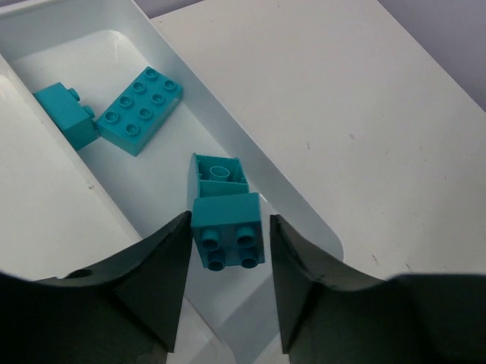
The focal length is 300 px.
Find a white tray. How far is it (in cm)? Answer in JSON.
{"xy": [92, 45], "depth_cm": 24.3}
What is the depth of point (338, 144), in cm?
28.8
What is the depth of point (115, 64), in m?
0.244
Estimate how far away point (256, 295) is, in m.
0.211
